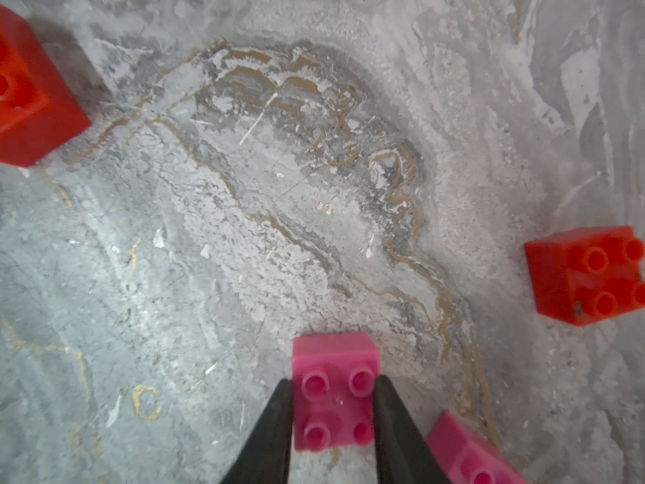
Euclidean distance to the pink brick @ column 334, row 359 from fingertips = 1.2 cm
